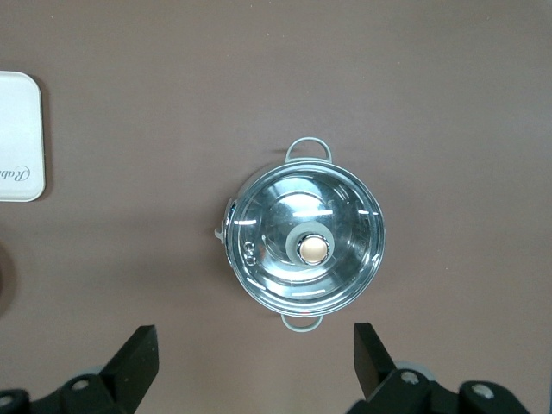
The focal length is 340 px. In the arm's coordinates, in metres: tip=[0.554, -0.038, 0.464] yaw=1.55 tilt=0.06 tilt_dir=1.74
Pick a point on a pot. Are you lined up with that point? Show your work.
Pot: pixel (302, 233)
Going straight down, the gripper lands at: (255, 218)
Offset right in the image ≈ 0.065 m
Offset up in the image ≈ -0.008 m
Image right, in the arm's axes = (cos(yaw), sin(yaw)) = (cos(1.55), sin(1.55)) = (0.021, 1.000)
Image up, in the arm's axes = (-sin(yaw), cos(yaw)) = (-1.000, 0.021)
Move = offset right × image right + offset up × image up = 0.065 × (0.021, 1.000) + (-0.008) × (-1.000, 0.021) = (0.009, 0.065) m
Goal = tip + move = (0.554, -0.038) + (0.009, 0.065) = (0.563, 0.027) m
Distance to move = √(0.009² + 0.065²) = 0.066 m
Lined up (within 0.02 m)? 0.066 ≥ 0.02, so no
